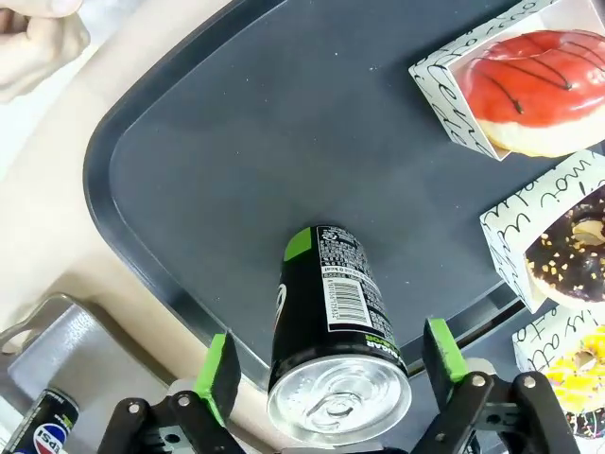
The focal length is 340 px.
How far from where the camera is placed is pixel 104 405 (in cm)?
28.2

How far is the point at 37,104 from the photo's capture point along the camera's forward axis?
0.169 m

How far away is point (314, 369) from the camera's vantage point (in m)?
0.107

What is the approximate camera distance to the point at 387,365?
10.6 centimetres

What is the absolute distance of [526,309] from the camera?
0.779 ft

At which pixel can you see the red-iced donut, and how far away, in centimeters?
[534,85], 9.8 centimeters

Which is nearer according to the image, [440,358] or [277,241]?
[440,358]

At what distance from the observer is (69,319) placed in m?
0.237

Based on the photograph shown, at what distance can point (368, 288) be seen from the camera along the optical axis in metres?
0.145

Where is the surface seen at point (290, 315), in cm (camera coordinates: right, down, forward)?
(-0.5, 3.4, 13.7)

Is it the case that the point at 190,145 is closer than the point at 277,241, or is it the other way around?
the point at 190,145

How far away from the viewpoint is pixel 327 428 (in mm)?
117

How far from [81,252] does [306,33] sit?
20.8 cm

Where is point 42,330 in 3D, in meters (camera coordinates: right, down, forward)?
(-0.240, 0.091, 0.242)

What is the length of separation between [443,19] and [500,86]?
0.069 metres

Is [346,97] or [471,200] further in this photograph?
[471,200]

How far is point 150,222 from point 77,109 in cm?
8.9

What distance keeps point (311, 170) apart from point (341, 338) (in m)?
0.103
